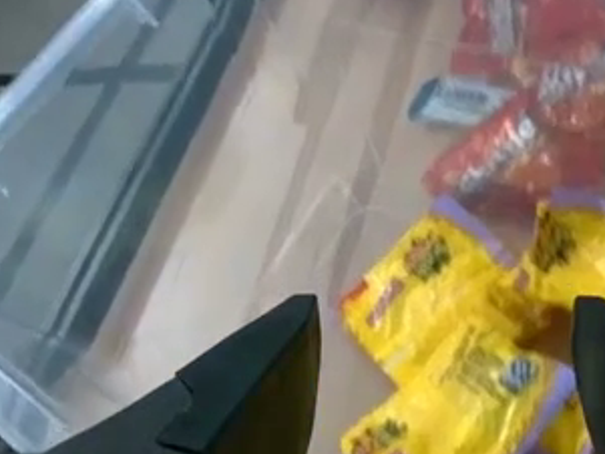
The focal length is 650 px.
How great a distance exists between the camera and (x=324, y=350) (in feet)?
1.017

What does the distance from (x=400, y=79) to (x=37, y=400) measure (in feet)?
0.921

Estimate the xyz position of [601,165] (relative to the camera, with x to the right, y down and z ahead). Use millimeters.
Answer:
(141, -29, 289)

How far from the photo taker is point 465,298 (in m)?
0.271

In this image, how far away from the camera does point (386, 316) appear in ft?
0.958

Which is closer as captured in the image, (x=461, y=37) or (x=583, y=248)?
(x=583, y=248)

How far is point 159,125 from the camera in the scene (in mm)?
424

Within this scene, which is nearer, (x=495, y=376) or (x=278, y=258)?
(x=495, y=376)

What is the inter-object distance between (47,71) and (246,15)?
0.846 ft

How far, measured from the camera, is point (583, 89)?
0.998ft

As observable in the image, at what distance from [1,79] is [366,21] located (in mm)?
2394

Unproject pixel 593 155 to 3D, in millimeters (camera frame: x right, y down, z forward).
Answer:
(137, -34, 290)

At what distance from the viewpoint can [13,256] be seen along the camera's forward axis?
10.33 inches

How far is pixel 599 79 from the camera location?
30.3cm

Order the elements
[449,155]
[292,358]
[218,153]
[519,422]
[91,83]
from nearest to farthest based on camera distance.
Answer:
[292,358]
[519,422]
[91,83]
[449,155]
[218,153]

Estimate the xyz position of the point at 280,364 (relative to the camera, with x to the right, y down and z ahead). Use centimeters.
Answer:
(-0.2, 1.7, 8.1)

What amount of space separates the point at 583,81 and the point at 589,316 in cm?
25.0

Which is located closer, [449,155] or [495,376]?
[495,376]

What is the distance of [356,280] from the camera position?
322mm

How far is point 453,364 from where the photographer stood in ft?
0.777

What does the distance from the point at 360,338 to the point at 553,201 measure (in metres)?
0.106

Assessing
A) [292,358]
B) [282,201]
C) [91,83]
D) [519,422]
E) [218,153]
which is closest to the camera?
[292,358]

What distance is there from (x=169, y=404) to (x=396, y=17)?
0.384m
